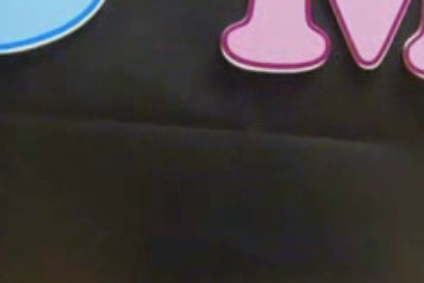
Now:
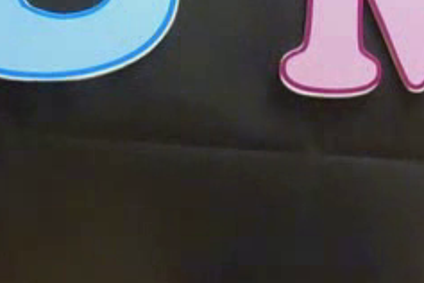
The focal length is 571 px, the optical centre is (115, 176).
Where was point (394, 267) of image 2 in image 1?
[346, 253]
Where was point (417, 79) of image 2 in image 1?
[369, 55]
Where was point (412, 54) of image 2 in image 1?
[364, 29]
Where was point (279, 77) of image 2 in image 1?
[222, 51]
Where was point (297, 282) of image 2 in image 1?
[242, 267]
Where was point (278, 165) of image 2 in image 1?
[219, 144]
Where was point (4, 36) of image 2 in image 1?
out of view
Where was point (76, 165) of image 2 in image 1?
[8, 143]
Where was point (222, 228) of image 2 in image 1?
[161, 209]
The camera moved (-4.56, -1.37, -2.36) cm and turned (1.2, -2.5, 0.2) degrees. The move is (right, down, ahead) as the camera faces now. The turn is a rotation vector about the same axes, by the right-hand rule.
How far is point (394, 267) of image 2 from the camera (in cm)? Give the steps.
Match in image 1: (346, 253)
Lens distortion: too large to triangulate
Estimated depth ≈ 64.7 cm
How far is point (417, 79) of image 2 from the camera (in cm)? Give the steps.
Match in image 1: (369, 55)
Lens distortion: too large to triangulate
Estimated depth ≈ 59.4 cm
